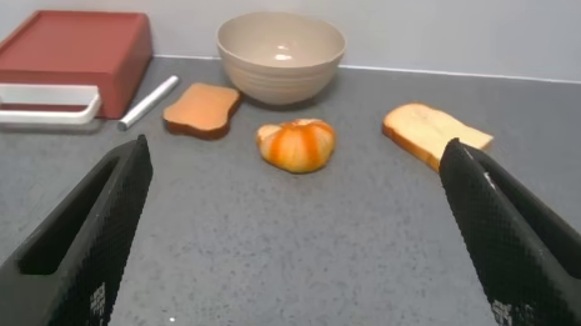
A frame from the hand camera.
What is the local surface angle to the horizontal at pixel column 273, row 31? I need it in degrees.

61°

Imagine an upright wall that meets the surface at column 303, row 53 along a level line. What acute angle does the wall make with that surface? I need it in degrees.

33°

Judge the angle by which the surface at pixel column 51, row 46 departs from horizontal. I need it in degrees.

0°

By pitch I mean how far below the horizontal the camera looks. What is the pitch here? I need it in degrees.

41°

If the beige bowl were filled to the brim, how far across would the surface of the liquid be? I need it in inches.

7.4in

